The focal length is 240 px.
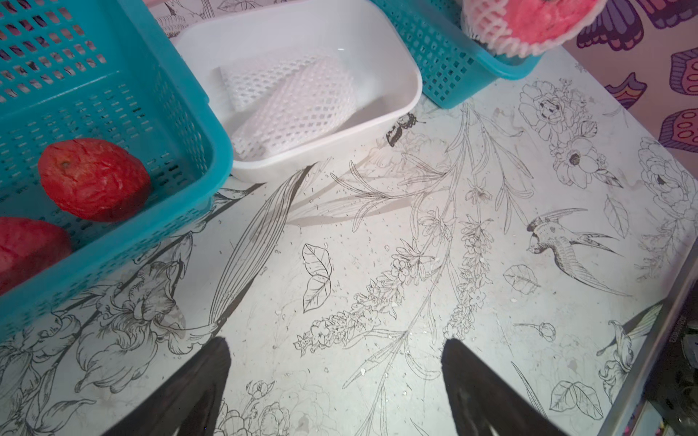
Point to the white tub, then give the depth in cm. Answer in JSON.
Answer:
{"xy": [413, 87], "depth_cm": 27.5}

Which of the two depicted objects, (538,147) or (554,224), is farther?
(538,147)

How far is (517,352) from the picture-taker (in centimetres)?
27.3

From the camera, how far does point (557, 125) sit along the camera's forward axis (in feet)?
1.243

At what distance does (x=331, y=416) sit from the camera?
0.751 feet

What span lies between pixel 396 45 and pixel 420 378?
0.346 m

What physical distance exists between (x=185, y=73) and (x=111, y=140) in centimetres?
15.4

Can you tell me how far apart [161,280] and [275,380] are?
0.141m

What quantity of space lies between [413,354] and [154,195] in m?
0.311

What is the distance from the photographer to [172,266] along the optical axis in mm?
242

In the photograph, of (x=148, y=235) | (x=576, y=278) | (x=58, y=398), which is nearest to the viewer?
(x=148, y=235)

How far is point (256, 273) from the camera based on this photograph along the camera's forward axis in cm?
25.3

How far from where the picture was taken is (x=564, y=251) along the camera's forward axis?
31.9 centimetres

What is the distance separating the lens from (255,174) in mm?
242

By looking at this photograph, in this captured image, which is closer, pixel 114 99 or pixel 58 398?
pixel 58 398

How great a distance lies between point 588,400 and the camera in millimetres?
270

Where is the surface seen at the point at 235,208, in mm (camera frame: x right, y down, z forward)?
(-112, -6, 268)

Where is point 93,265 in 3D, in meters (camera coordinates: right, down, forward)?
(-0.142, 0.028, 0.142)
